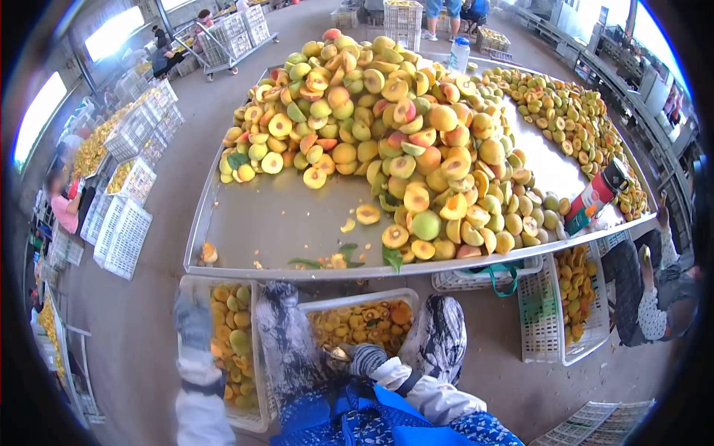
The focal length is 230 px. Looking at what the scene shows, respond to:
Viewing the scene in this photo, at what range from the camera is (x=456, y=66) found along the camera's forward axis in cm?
87.3

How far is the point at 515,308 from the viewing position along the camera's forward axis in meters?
0.761

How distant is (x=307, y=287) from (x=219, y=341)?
44.3 cm

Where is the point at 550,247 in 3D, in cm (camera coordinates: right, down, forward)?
(50.6, 9.0, 45.1)

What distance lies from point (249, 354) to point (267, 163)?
0.626 meters

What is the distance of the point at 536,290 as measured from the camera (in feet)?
2.264

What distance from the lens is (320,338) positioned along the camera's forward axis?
1.992 ft

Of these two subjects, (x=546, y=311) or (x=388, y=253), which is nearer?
(x=388, y=253)

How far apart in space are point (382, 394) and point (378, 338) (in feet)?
1.087

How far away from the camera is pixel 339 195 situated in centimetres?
62.3

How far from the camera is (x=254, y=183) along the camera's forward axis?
0.677 metres

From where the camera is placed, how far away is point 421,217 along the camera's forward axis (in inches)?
19.28

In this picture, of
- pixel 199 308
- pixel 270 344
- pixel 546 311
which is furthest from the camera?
pixel 546 311

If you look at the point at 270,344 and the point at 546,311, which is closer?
the point at 270,344

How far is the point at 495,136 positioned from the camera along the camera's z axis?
1.724ft

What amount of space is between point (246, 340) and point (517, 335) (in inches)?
41.48

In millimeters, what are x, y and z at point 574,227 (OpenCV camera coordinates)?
(659, 41, 470)

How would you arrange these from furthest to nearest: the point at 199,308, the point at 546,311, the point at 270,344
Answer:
1. the point at 546,311
2. the point at 270,344
3. the point at 199,308

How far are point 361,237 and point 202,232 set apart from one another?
494mm

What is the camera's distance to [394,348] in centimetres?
59.6

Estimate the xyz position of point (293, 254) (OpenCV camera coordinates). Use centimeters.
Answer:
(-16.5, 10.0, 54.2)

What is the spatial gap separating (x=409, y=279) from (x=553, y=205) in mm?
623

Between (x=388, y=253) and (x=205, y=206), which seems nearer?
(x=388, y=253)
